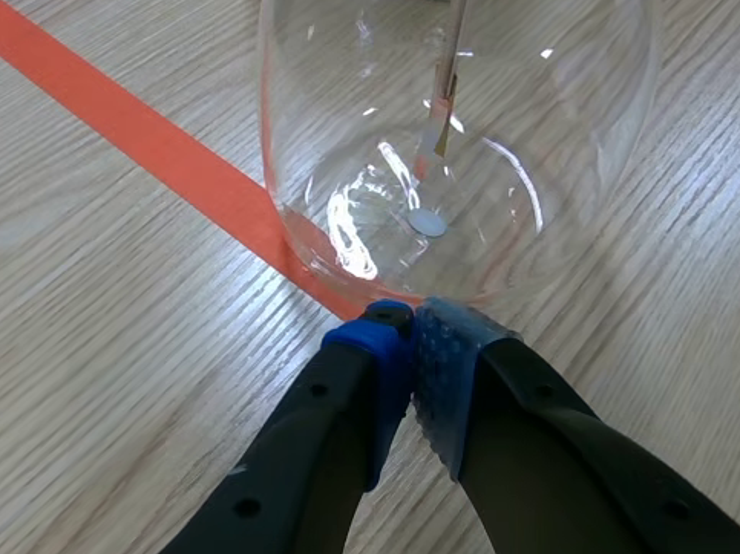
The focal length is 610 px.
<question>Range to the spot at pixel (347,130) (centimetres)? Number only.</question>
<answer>20.2</answer>
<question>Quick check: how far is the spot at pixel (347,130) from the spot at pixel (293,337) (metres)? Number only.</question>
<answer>0.075</answer>
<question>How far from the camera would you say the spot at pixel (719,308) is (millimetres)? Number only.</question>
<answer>173</answer>
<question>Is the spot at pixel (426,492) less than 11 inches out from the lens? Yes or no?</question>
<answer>Yes.</answer>
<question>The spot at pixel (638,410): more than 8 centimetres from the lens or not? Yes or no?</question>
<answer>Yes.</answer>
